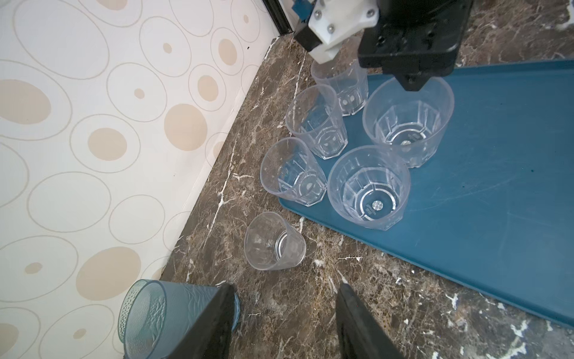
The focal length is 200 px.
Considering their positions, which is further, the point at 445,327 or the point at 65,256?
the point at 65,256

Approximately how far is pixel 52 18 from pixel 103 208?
303 mm

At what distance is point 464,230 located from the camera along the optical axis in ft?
0.747

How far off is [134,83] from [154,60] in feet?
0.204

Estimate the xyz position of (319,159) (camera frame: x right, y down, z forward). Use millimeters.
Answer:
(63, -32, 367)

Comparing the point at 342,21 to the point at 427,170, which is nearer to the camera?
the point at 342,21

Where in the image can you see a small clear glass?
[272, 243]

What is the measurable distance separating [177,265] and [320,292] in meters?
0.353

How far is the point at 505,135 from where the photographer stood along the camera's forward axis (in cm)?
24.0

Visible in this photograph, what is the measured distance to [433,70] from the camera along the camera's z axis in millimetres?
143

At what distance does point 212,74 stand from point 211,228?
14.34 inches

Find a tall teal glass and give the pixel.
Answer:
(148, 320)

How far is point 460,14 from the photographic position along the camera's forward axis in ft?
0.427

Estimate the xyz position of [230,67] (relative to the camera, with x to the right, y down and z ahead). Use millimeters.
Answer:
(-149, -287, 559)

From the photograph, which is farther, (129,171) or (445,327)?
(129,171)

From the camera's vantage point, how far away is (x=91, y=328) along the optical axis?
41.3cm

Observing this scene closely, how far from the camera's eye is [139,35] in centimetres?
39.8

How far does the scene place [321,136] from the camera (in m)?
0.298

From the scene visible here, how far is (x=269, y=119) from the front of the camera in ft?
1.624
